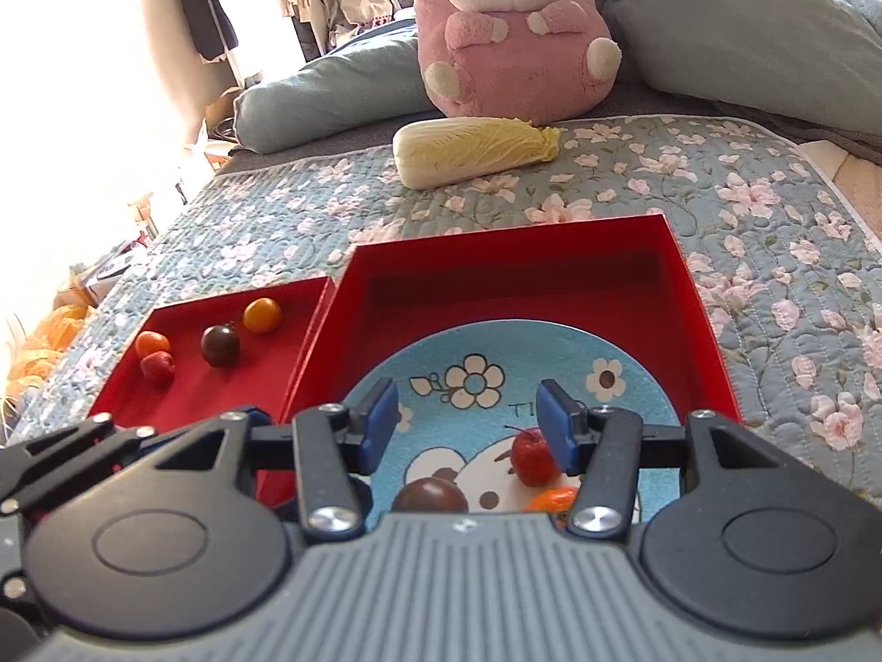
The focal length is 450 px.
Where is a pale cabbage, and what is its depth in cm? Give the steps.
Location: (474, 150)
Edges: (395, 159), (560, 136)
Size in pixels = √((560 − 395)² + (159 − 136)²) = 167 px
Real size ≈ 20.5 cm
Distance = focal length × real size ÷ size in pixels = 450 × 20.5 ÷ 167 = 55.2 cm
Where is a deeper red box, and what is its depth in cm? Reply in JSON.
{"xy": [520, 282], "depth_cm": 34.6}
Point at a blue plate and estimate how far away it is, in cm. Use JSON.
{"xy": [581, 348], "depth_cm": 27.3}
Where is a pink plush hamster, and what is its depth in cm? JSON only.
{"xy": [513, 21], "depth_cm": 57.8}
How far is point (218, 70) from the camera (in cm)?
200.5
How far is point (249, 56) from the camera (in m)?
2.080
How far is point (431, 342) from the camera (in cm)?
29.6
